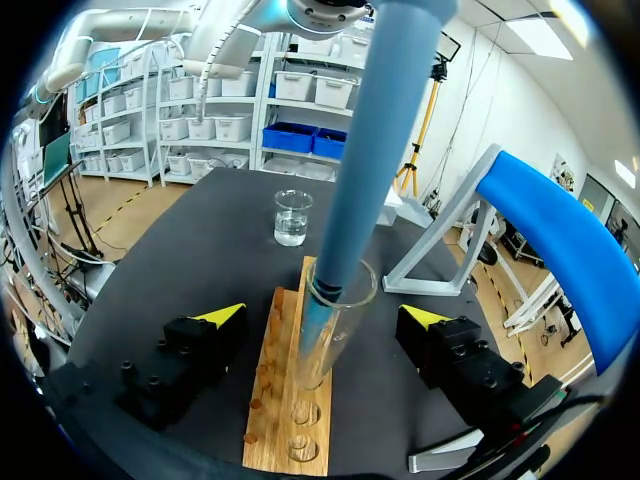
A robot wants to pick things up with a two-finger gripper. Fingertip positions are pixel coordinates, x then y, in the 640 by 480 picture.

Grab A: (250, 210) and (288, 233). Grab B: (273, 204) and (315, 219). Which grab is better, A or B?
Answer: B

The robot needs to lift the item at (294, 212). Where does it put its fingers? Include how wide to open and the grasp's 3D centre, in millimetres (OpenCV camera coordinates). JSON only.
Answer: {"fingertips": [[268, 210], [315, 215]], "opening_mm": 84, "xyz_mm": [-56, -36, 364]}

